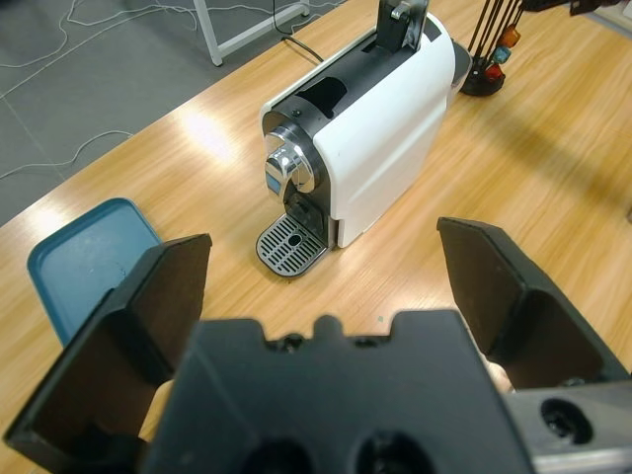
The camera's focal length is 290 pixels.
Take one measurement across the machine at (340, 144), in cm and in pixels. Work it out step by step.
True size: about 23.6 cm
Endpoints: (278, 201), (454, 43)
Apparent size = sqrt((454 - 278)^2 + (201 - 43)^2) = 237 px
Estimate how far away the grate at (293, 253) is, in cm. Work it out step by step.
True size: about 8.2 cm
Endpoints: (268, 228), (308, 268)
Apparent size = sqrt((308 - 268)^2 + (268 - 228)^2) = 57 px
Distance = focal length * true size / apparent size = 290 * 8.2 / 57 = 41.7 cm
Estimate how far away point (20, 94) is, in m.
1.658
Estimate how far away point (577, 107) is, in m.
0.534
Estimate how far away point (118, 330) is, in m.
0.073
